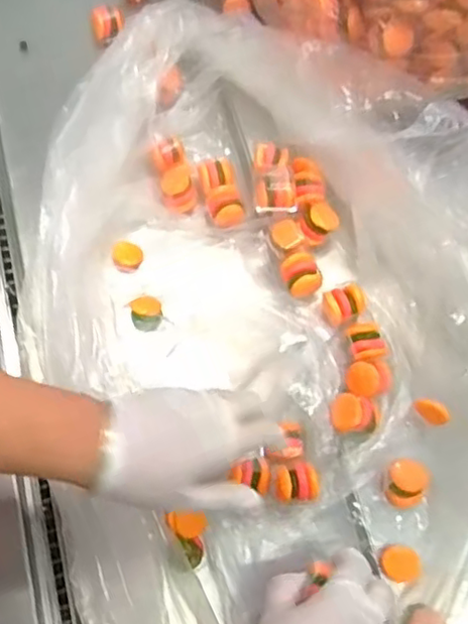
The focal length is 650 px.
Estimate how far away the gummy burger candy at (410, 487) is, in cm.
50.9
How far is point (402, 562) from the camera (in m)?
0.502
